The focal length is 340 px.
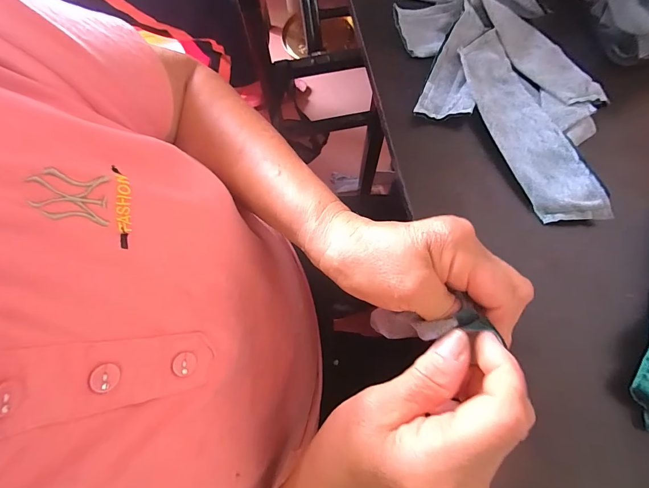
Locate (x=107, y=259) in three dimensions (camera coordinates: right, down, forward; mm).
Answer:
(-106, 8, 165)

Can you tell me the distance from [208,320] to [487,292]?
0.162 metres

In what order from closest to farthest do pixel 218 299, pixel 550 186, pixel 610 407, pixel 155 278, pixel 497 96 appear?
1. pixel 155 278
2. pixel 218 299
3. pixel 610 407
4. pixel 550 186
5. pixel 497 96

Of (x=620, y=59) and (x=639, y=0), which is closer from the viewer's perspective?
(x=639, y=0)

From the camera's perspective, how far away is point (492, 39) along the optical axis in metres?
0.323

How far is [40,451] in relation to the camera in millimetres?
136

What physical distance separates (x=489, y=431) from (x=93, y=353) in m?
0.182

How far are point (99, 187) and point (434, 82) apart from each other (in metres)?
0.297

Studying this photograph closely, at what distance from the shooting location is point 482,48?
32.1 cm

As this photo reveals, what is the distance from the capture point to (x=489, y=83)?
0.313 m

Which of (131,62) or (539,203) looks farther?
(539,203)

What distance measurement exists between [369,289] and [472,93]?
8.98 inches

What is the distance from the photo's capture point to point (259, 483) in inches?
8.99

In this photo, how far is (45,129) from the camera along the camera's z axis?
6.01 inches

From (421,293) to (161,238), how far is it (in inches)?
5.82

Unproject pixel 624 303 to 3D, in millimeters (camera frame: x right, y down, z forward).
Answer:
(240, 47, 270)

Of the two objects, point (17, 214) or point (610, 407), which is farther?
point (610, 407)

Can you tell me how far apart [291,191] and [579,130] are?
0.845 ft

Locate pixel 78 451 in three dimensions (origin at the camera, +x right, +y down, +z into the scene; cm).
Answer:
(-10.7, 9.0, 14.6)

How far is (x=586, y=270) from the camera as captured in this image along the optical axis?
277 mm

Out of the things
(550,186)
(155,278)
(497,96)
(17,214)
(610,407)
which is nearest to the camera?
(17,214)

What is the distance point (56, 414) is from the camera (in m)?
0.143

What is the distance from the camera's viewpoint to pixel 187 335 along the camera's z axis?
0.193 metres
